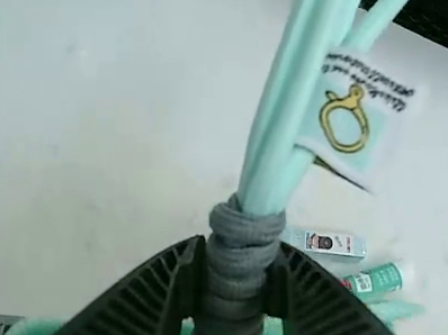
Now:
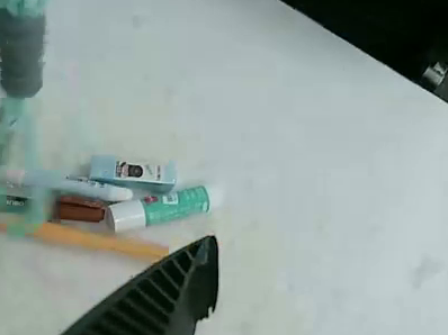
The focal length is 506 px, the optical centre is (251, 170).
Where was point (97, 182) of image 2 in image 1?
hidden
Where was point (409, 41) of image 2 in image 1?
out of view
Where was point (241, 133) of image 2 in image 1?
[432, 202]
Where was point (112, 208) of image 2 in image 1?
hidden
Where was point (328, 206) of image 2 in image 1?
out of view
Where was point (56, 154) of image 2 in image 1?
hidden
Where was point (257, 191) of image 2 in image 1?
out of view
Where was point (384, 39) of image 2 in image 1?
out of view
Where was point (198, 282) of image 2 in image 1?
on the gripper
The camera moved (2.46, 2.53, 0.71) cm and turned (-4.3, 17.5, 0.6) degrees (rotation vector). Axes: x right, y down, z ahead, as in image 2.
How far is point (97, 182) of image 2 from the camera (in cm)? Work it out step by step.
In image 1: hidden, so can't triangulate
Depth ≈ 36.5 cm
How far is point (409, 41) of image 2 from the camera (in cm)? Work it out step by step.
In image 1: out of view, so can't triangulate
Depth ≈ 69.6 cm
